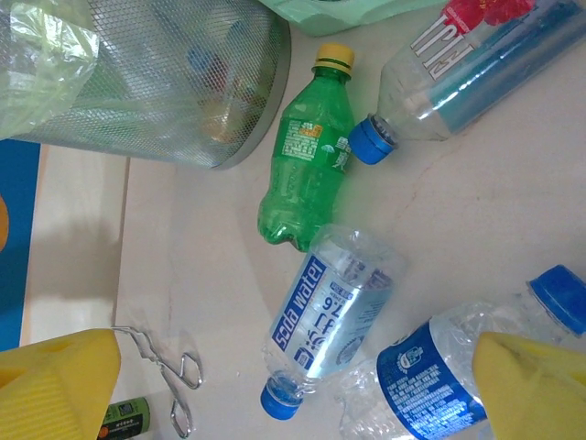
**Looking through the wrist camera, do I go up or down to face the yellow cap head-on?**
Up.

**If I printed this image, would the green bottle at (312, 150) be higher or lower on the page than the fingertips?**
Higher.

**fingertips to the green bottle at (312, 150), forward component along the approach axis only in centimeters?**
19.0 cm.

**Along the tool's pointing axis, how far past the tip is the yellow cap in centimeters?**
23.1 cm.

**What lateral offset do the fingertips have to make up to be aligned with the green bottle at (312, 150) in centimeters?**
1.2 cm right.

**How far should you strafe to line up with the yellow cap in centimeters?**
2.9 cm right.

